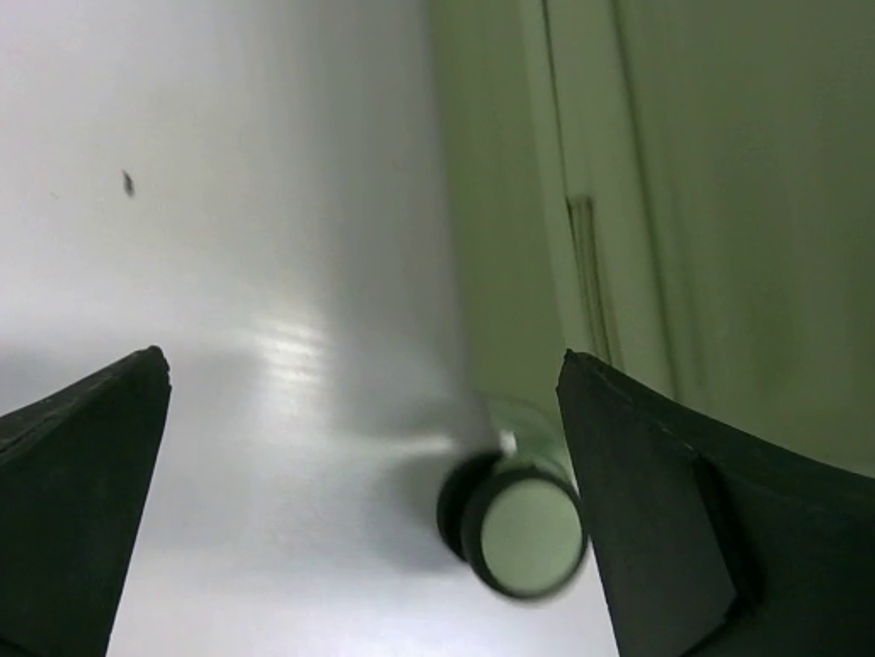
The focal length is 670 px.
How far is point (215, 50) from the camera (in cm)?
29.4
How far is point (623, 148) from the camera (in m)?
0.187
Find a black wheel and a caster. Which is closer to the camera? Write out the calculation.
Black wheel: at (468, 474), depth ≈ 30.8 cm
Caster: at (508, 516), depth ≈ 27.5 cm
Comparison: 27.5 < 30.8
Closer: caster
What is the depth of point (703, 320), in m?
0.173
